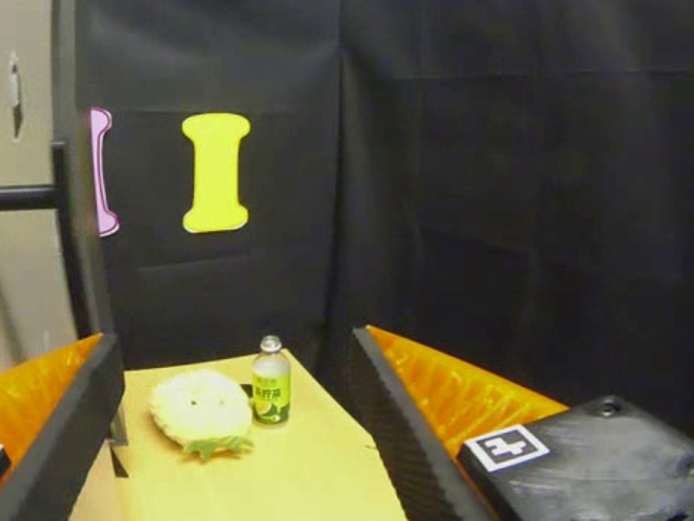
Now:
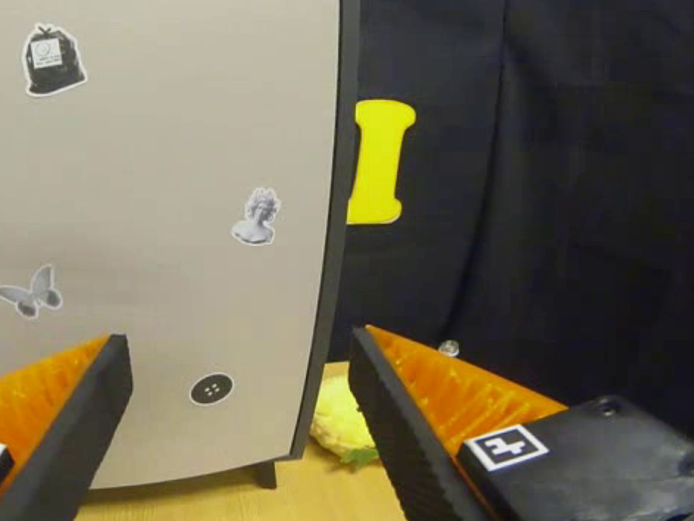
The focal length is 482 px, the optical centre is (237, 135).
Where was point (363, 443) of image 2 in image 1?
[206, 435]
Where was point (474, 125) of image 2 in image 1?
[318, 128]
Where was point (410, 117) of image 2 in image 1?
[244, 126]
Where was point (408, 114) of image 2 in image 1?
[241, 124]
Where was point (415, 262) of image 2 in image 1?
[273, 264]
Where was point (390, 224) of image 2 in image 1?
[238, 230]
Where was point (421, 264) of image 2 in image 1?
[280, 265]
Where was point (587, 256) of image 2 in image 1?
[442, 246]
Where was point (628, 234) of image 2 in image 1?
[478, 222]
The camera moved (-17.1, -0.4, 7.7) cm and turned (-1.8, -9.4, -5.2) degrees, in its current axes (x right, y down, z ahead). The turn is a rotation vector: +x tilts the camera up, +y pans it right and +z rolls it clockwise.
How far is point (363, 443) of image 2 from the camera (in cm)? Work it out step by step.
In image 1: (206, 435)
Lens distortion: too large to triangulate
Estimated depth ≈ 52.4 cm
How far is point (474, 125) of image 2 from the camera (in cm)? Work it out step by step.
In image 1: (318, 128)
Lens distortion: too large to triangulate
Estimated depth ≈ 99.5 cm
